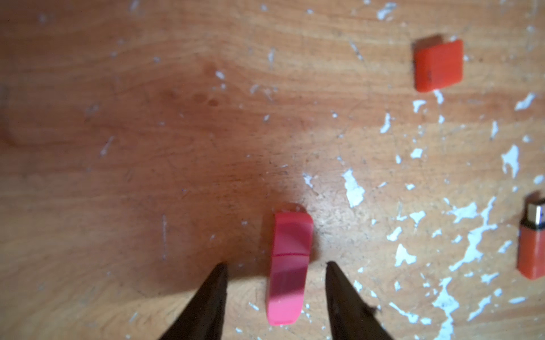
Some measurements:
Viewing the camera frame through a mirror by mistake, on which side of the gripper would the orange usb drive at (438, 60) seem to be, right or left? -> left
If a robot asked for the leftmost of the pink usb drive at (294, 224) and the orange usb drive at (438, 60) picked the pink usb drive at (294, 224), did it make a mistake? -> no
